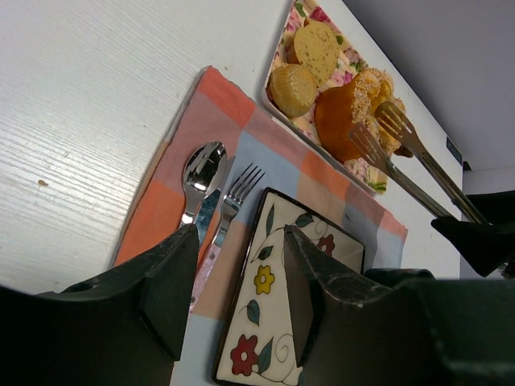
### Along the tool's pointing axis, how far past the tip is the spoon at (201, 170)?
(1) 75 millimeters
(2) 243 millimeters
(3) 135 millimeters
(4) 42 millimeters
(3)

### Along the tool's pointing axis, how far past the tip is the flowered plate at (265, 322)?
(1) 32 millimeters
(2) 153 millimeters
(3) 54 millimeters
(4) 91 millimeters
(1)

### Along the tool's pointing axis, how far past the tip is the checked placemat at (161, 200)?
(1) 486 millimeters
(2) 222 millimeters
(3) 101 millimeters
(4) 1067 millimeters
(3)

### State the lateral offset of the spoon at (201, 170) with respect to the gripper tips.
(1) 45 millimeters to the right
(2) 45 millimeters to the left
(2)

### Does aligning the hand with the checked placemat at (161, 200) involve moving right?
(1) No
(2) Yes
(1)

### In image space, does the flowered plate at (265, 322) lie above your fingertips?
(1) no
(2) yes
(1)

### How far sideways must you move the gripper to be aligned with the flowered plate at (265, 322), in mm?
20 millimeters to the right.

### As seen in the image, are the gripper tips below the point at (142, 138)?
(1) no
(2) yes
(2)

